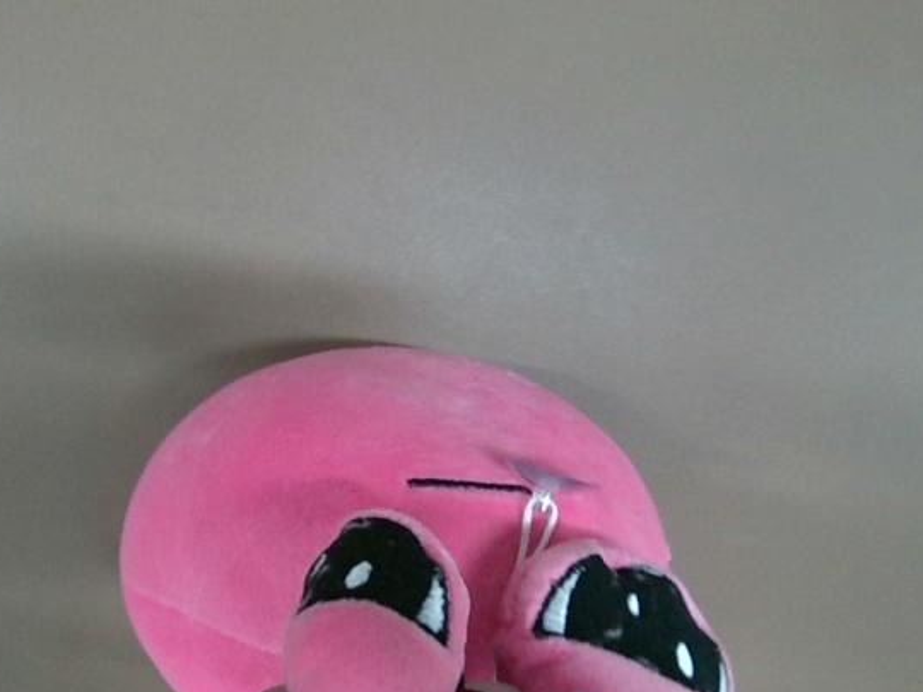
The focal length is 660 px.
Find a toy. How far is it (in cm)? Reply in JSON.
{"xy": [373, 528], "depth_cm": 15.7}
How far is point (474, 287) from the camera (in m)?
0.28
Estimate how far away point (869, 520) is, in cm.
32.0
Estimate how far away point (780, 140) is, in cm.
27.6
